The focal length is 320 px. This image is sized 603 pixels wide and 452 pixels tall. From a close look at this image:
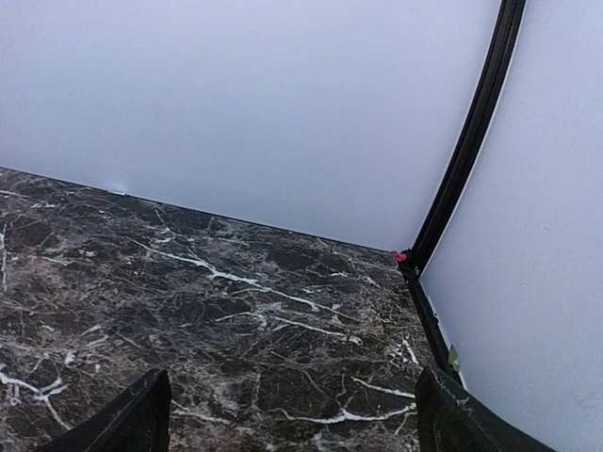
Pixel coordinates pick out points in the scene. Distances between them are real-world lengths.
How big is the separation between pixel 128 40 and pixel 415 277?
66.7 cm

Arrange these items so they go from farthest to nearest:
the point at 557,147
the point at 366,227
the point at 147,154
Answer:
the point at 366,227, the point at 147,154, the point at 557,147

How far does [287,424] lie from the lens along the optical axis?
24.5 centimetres

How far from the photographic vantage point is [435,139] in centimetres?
49.4

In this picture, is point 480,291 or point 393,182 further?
point 393,182

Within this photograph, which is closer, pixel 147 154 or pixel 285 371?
pixel 285 371

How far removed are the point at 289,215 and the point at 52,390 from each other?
0.448 meters

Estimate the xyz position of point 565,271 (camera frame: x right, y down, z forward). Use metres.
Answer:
(0.290, 0.048, 0.256)

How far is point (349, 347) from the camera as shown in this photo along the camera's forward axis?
343 mm

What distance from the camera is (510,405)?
10.83 inches

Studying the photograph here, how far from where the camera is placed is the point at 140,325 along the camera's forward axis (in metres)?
0.296

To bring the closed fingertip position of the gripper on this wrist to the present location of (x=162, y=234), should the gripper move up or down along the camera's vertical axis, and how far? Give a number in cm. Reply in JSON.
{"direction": "up", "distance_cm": 4.2}

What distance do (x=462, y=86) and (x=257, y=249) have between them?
422mm

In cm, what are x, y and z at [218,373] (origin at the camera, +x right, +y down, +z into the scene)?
(-6.9, 13.6, 27.5)

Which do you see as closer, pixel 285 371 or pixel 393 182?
pixel 285 371

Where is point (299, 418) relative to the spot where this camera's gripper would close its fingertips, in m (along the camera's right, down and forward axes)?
(0.005, 0.118, 0.158)

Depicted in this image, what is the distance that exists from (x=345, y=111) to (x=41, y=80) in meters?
0.564

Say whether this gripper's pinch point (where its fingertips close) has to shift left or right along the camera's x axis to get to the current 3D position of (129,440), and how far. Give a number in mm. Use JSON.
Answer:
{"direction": "left", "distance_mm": 43}

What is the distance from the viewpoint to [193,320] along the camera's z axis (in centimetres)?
32.3

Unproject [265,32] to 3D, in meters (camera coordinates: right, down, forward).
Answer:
(-0.041, -0.290, 0.422)

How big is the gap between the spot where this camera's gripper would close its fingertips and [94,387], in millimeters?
231

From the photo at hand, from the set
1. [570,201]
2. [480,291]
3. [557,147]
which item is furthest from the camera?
[480,291]

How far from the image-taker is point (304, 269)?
0.453 metres

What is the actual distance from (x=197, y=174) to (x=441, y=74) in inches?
17.28

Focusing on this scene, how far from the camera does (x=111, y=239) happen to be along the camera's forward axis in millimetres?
399

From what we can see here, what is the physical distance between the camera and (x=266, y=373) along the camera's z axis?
289 millimetres

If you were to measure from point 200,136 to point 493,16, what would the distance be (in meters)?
0.534
